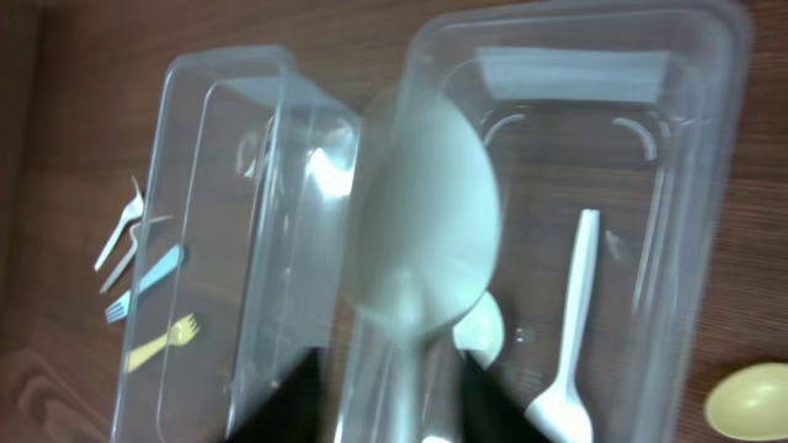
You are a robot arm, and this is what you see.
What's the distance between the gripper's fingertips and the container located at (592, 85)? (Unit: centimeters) 20.7
